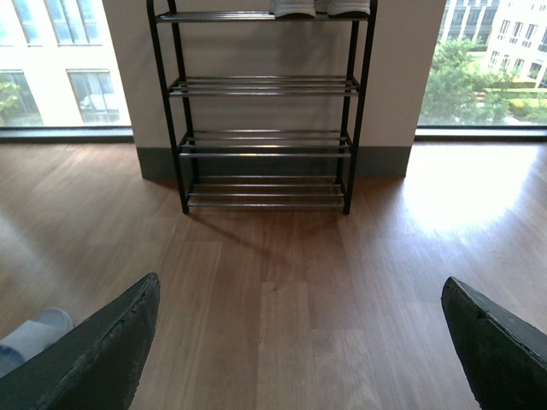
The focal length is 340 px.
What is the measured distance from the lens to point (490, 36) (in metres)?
1.307

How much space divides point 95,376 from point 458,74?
1642 millimetres

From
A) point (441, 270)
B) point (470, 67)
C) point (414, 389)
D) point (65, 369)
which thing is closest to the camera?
point (65, 369)

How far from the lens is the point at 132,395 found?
83 mm

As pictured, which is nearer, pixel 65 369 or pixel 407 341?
pixel 65 369

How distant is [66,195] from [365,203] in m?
1.013

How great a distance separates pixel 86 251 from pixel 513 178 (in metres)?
1.431

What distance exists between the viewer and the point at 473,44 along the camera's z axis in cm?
132.3

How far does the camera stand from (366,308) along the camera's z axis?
0.743 metres

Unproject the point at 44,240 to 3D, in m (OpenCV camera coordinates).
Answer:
(-0.638, 0.087, 0.937)

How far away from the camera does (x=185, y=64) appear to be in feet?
3.291

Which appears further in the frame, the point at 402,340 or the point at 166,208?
the point at 166,208

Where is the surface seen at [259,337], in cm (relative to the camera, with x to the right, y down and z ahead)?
(-2.9, 26.2, 68.9)

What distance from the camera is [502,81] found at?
1.396 metres

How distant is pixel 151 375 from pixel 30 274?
0.447 metres

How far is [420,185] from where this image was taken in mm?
1205

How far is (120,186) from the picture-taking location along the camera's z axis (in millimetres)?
1212

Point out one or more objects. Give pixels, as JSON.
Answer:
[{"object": "shoe rack", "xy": [266, 140]}]
